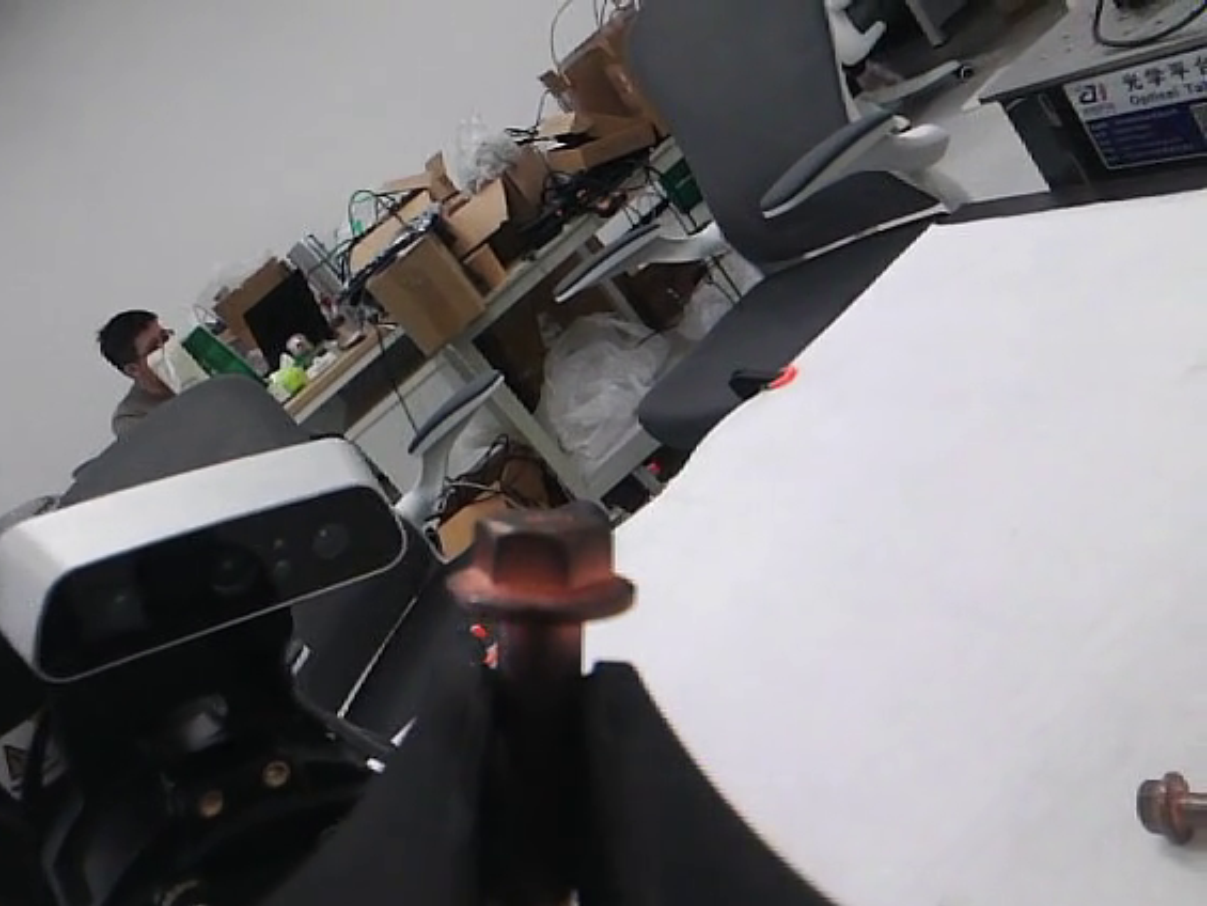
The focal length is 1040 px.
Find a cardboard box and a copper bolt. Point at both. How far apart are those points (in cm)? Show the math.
Cardboard box: pixel (426, 289), depth ~ 241.1 cm
Copper bolt: pixel (539, 578), depth ~ 10.2 cm
Gap across the image ~ 49.5 cm
Depth gap = 241.1 - 10.2 = 230.9 cm
Straight-line distance = sqrt(gap across the image**2 + depth gap**2) = sqrt(49.5**2 + 230.9**2) = 236.1 cm
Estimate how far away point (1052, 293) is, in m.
0.586
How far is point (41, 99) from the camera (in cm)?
334.4
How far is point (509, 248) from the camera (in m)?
2.582
